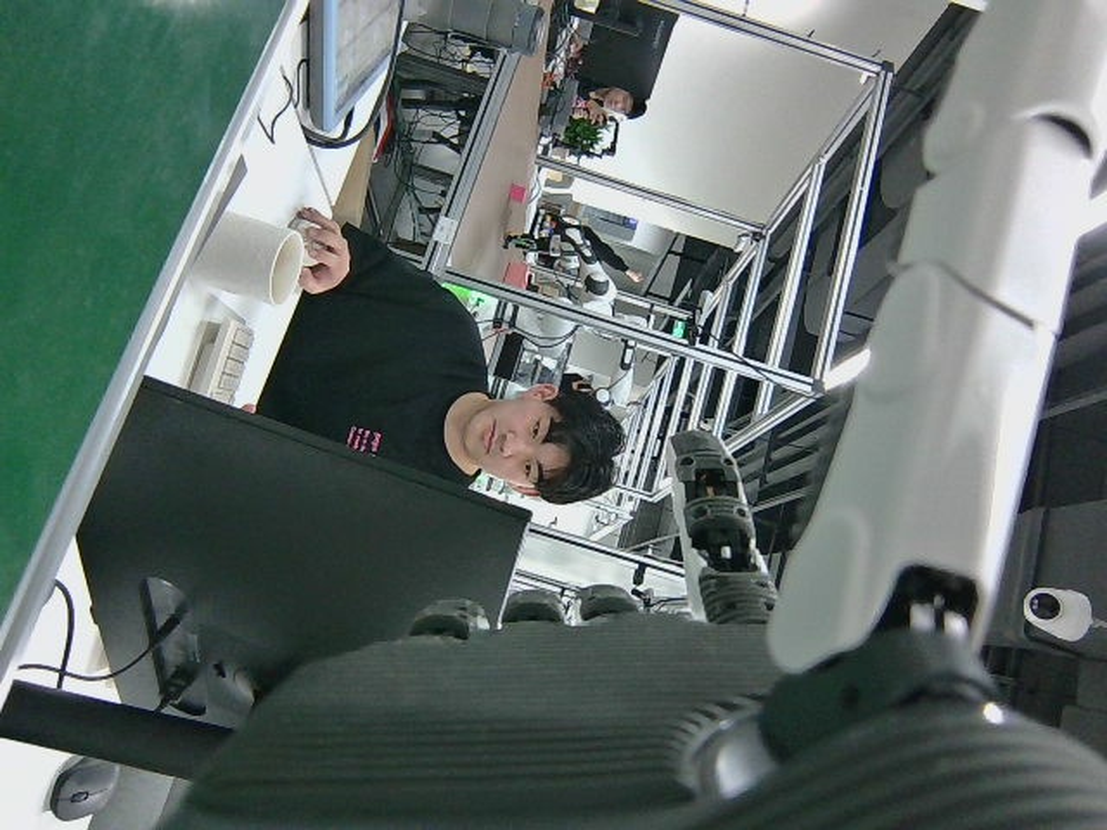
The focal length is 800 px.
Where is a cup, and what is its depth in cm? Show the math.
Position in the image: (251, 258)
Endpoints: (239, 295), (260, 220)
Size in pixels = sqrt((260 - 239)^2 + (295 - 220)^2) = 78 px
True size ≈ 8.0 cm
Depth = focal length * true size / size in pixels = 800 * 8.0 / 78 = 82.1 cm
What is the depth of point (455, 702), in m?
0.11
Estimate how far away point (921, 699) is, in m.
0.08
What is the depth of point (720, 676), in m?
0.12
